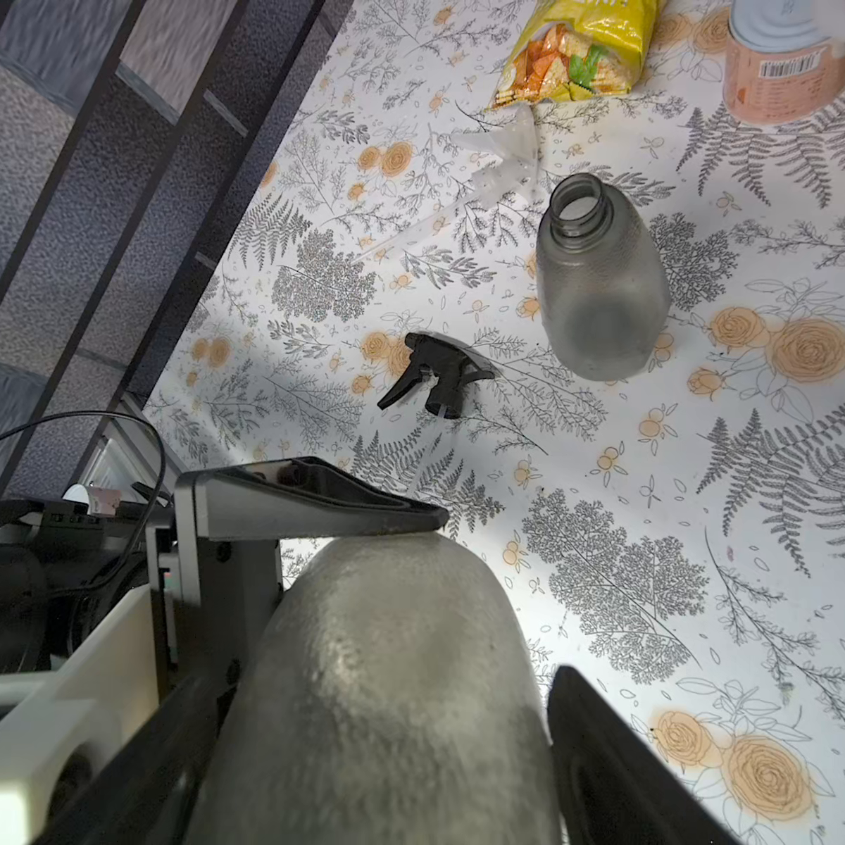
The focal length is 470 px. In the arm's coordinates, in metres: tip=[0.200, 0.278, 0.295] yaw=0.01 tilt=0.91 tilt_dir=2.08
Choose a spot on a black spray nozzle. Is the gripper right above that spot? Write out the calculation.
Black spray nozzle: at (436, 365)
Where the gripper would land: (380, 696)
Error right in the image ≈ -0.102 m (measured parallel to the ground, though from here the point appears right of the landing spot)
Error up in the image ≈ 0.194 m
Image right, in the arm's axes = (cos(yaw), sin(yaw)) = (cos(0.01), sin(0.01)) = (1.000, 0.010)
Image up, in the arm's axes = (-sin(yaw), cos(yaw)) = (-0.010, 1.000)
Move = error right * image right + error up * image up = -0.102 * (1.000, 0.010) + 0.194 * (-0.010, 1.000) = (-0.104, 0.193) m
New position = tip + move = (0.200, 0.278) + (-0.104, 0.193) = (0.096, 0.471) m
Length of the move = sqrt((-0.104)^2 + 0.193^2) = 0.219 m
Lined up (within 0.02 m)? 0.219 >= 0.02, so no
